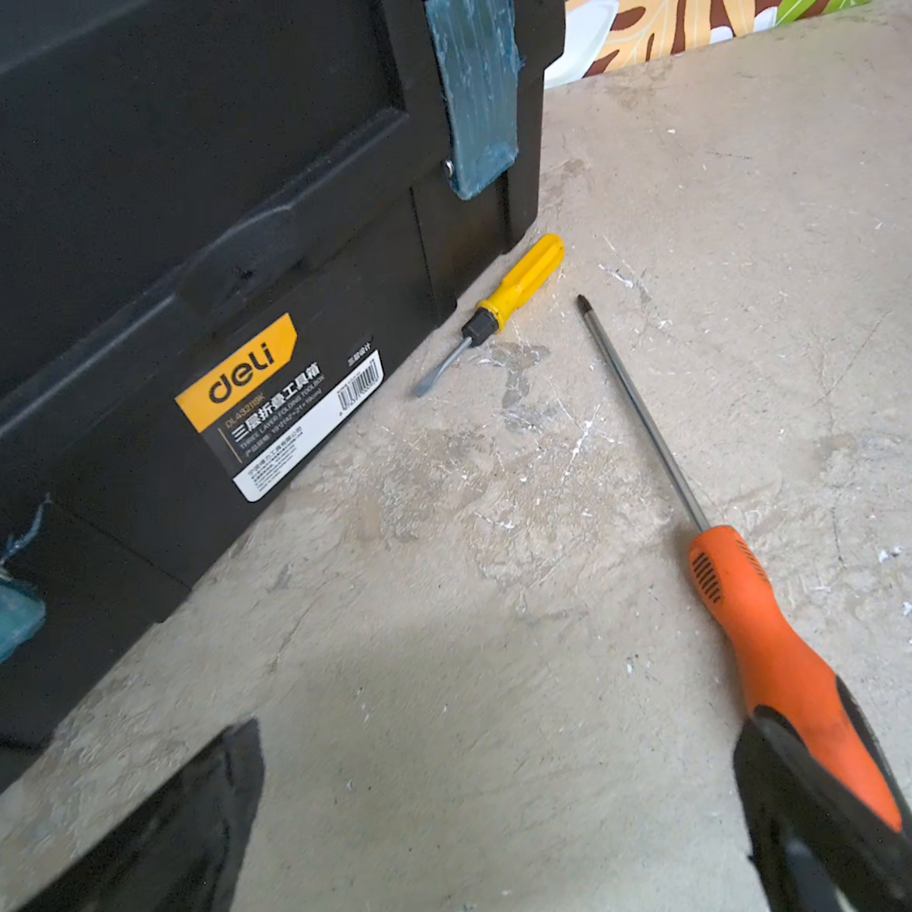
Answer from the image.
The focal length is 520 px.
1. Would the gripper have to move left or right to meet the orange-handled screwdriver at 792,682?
Right.
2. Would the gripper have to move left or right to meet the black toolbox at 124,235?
Left.
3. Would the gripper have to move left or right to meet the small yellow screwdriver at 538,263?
Right.
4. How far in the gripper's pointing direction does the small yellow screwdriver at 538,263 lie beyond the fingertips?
~25 centimeters.
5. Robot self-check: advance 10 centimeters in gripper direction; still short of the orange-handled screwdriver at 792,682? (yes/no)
No.
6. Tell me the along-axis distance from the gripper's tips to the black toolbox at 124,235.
~9 centimeters.
